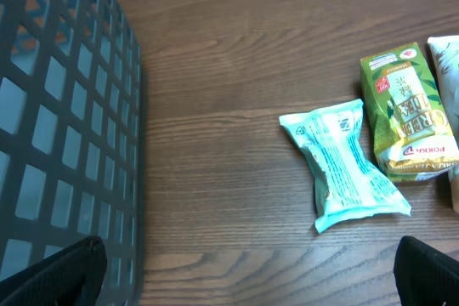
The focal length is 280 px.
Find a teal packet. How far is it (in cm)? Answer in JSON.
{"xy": [358, 195], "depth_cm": 23.8}
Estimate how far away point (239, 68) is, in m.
0.364
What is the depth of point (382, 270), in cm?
24.4
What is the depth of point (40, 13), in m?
0.161
